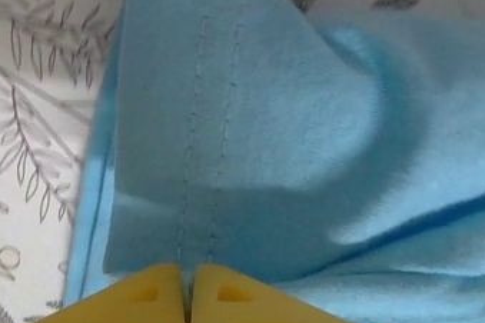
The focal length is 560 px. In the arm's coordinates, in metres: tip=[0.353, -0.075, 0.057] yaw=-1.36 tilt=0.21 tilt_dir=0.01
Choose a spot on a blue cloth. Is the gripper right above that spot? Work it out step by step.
Blue cloth: pixel (408, 170)
Where the gripper would land: (181, 226)
Offset right in the image ≈ 0.048 m
Offset up in the image ≈ 0.010 m
Image right, in the arm's axes = (cos(yaw), sin(yaw)) = (cos(-1.36), sin(-1.36)) = (0.209, -0.978)
Image up, in the arm's axes = (-sin(yaw), cos(yaw)) = (0.978, 0.209)
Move = offset right × image right + offset up × image up = 0.048 × (0.209, -0.978) + 0.010 × (0.978, 0.209) = (0.020, -0.045) m
New position = tip + move = (0.353, -0.075) + (0.020, -0.045) = (0.373, -0.120) m
Distance to move = √(0.020² + (-0.045)²) = 0.049 m
Lined up (within 0.02 m)? 0.049 ≥ 0.02, so no
